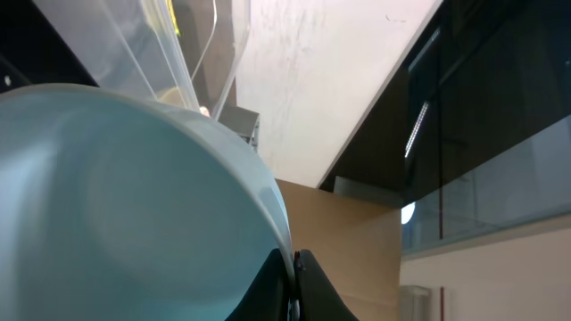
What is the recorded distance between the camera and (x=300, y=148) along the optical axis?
1015mm

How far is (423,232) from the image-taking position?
2133 mm

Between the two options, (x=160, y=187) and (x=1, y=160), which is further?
(x=160, y=187)

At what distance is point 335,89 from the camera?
0.71 metres

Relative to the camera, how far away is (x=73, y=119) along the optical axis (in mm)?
101

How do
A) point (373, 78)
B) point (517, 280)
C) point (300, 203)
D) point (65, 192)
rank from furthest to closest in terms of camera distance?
point (517, 280)
point (300, 203)
point (373, 78)
point (65, 192)

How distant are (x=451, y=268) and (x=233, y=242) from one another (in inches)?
84.64

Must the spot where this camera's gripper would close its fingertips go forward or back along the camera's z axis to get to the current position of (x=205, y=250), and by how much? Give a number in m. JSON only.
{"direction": "forward", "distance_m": 0.043}

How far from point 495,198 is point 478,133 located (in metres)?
0.79

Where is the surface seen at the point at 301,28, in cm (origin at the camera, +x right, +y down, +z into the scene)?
(2.7, -26.6, 57.6)

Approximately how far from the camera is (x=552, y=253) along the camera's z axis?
1237mm

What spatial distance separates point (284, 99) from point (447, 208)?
5.157ft

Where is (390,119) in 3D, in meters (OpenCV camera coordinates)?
(0.278, -0.112, 0.783)

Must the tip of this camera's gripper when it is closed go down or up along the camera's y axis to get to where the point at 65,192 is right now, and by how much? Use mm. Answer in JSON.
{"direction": "up", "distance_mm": 21}

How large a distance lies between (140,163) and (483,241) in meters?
1.94

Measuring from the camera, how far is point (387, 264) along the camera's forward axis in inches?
48.35

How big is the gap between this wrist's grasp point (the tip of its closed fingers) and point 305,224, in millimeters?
1182

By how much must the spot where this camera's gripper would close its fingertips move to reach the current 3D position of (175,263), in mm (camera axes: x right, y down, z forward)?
(-55, 17, 47)

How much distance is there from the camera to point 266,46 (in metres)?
0.64

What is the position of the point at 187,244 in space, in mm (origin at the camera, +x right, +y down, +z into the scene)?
(-48, 40, 139)

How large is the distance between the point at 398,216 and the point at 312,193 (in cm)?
41.4

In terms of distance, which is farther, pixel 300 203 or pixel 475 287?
pixel 475 287

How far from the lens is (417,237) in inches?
86.83

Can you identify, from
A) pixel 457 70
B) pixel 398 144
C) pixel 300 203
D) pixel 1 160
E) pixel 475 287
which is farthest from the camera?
pixel 475 287

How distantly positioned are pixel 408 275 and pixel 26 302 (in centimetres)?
258.2

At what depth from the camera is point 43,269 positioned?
119mm

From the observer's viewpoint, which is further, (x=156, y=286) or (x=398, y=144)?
(x=398, y=144)
